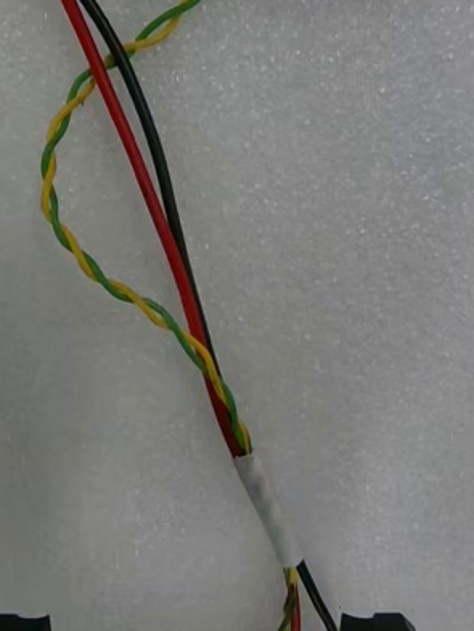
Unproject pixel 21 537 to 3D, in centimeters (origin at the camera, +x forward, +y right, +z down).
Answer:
(11.4, -4.0, 4.1)

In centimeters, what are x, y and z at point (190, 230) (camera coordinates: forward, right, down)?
(10.2, -0.8, -1.4)

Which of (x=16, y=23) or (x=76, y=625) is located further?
(x=76, y=625)

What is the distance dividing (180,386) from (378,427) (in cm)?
3.6

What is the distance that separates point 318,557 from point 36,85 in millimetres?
95

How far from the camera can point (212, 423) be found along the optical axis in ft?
0.362

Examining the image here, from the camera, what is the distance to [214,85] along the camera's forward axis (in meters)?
0.096

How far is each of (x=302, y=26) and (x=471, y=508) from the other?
8.9 centimetres

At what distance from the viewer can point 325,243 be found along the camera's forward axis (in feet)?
0.341

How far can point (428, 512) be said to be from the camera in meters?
0.118

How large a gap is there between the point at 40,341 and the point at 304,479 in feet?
0.172

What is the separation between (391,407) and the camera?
11.2cm

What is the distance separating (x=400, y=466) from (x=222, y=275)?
0.048 m

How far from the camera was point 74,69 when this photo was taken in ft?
0.309

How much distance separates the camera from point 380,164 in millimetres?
102

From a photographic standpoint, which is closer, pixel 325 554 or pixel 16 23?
pixel 16 23

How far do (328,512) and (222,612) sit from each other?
0.029m

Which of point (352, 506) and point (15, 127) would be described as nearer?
point (15, 127)

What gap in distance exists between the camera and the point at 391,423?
0.113 m

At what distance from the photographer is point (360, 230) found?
0.341 ft

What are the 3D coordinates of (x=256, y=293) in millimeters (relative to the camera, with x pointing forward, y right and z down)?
(105, 3, -4)
